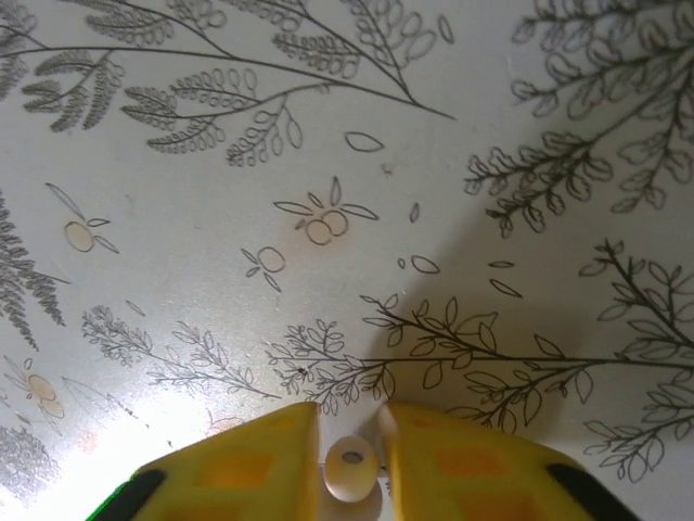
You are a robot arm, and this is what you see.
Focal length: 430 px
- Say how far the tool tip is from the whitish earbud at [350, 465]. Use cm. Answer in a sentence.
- The gap from the gripper tips to the whitish earbud at [350, 465] is around 0.9cm.
